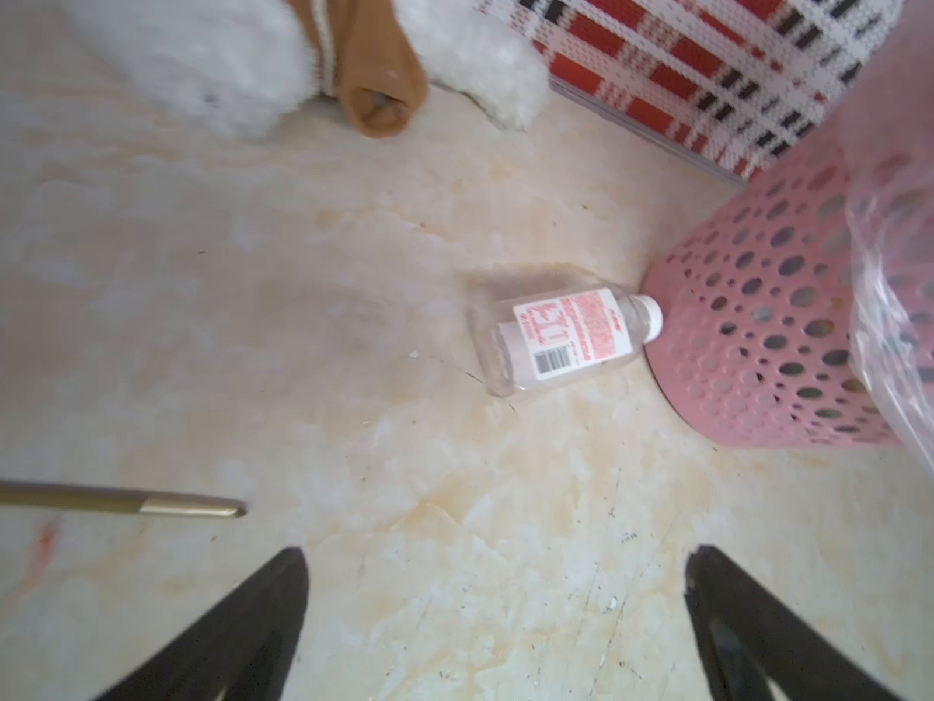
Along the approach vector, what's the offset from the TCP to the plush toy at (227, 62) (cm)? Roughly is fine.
19 cm
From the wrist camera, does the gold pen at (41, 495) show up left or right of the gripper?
left
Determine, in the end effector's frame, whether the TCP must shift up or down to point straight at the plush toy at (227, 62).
up
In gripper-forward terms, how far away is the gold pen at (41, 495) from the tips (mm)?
72 mm
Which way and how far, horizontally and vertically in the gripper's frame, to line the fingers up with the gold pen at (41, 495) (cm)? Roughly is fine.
left: 21 cm; down: 5 cm
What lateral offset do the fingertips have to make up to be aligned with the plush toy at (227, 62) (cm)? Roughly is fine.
left: 14 cm
